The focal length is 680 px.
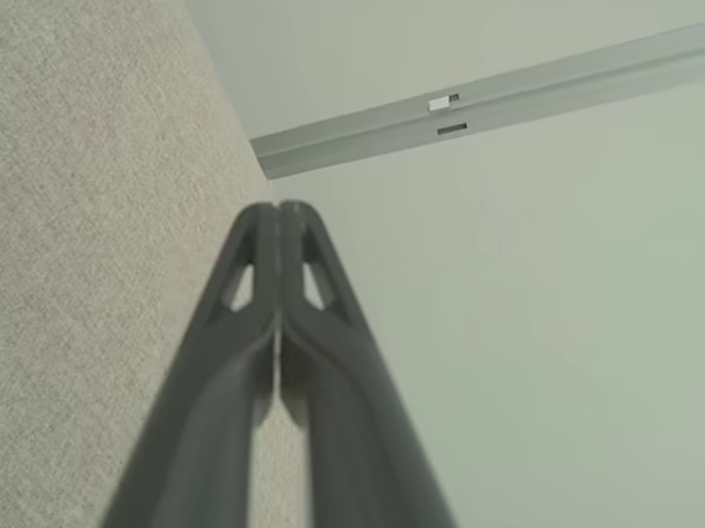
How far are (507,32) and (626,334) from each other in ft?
1.682

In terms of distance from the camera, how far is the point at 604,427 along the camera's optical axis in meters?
1.182

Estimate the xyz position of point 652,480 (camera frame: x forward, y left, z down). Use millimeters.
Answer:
(1267, -503, 362)

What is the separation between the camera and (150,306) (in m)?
0.285

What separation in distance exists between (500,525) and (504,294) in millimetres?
595

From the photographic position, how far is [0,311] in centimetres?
20.0

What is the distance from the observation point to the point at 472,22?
729mm

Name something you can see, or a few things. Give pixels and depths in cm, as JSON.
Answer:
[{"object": "pale rail", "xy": [687, 49], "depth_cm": 75.8}]

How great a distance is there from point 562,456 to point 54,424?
114.3 cm

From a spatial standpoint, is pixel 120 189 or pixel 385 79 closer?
pixel 120 189

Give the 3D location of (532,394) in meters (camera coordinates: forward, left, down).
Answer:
(1.137, -0.276, 0.199)

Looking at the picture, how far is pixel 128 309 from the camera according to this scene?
268mm

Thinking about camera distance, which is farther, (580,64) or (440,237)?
(440,237)

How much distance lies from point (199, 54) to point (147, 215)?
156 mm

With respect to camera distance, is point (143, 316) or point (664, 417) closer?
point (143, 316)

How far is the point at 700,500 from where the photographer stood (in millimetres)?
1299

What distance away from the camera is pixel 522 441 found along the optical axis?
121.3 cm

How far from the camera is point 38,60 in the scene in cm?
23.4
